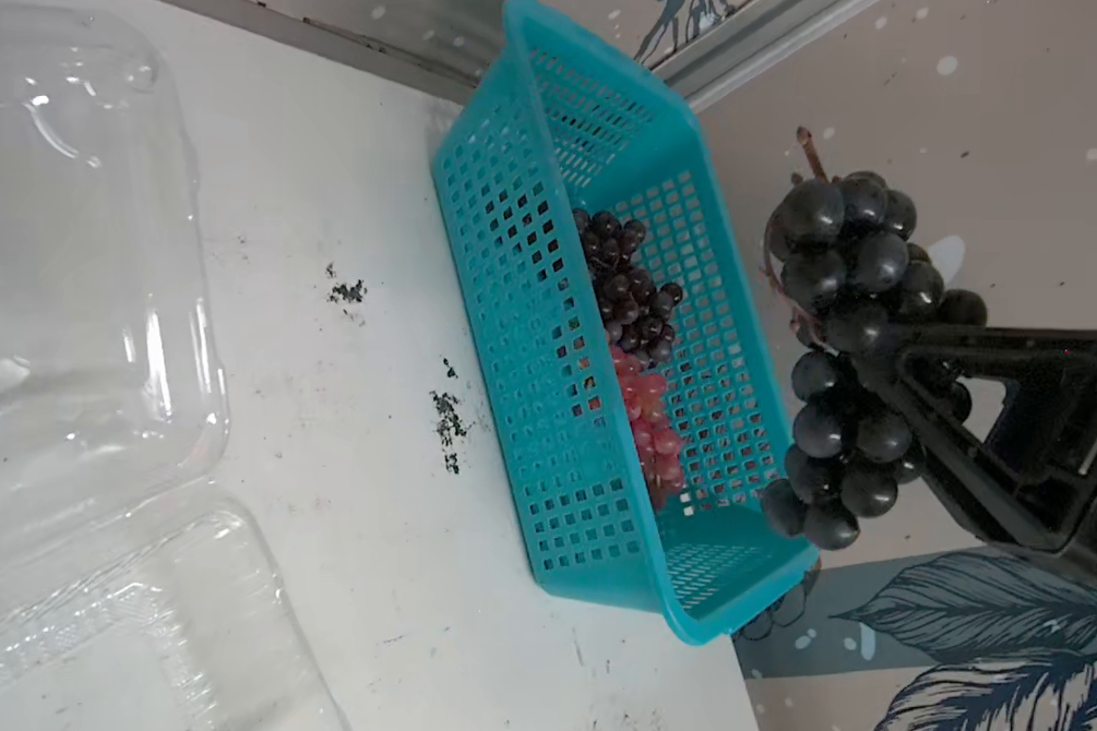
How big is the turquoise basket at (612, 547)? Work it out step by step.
Physical size ≈ 34.4 cm
Edge pixels: (537, 2), (695, 643)
Apparent size = √((695 − 537)² + (643 − 2)²) = 660 px
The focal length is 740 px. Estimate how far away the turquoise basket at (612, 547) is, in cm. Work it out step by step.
Distance from the camera = focal length × physical size / apparent size = 740 × 34.4 / 660 = 38.6 cm
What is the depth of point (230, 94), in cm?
37.6
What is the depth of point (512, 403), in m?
0.446
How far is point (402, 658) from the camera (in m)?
0.364
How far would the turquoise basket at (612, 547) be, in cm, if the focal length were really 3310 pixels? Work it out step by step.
Distance from the camera = focal length × physical size / apparent size = 3310 × 34.4 / 660 = 172.5 cm
